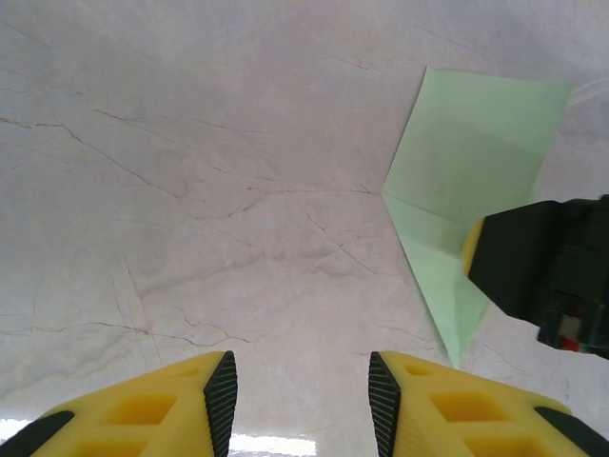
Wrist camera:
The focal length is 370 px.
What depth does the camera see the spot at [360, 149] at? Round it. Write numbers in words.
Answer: Twenty-three centimetres
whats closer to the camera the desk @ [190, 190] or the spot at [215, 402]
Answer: The spot at [215, 402]
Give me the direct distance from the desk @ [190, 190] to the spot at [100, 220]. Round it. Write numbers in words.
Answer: Four centimetres
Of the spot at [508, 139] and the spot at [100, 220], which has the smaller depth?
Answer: The spot at [100, 220]
